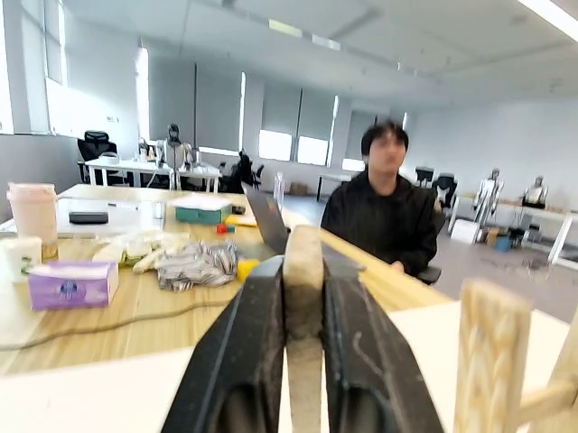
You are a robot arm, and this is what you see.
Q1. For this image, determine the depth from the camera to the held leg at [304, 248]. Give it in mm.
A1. About 87 millimeters.

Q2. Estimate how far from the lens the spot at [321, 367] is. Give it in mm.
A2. About 87 millimeters.

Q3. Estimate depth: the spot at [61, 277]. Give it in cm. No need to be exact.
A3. About 49 centimeters.

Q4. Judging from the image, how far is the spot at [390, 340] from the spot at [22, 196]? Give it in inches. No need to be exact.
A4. About 35 inches.

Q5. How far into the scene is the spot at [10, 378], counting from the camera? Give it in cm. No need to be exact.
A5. About 34 centimeters.

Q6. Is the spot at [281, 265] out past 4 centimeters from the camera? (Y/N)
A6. Y.

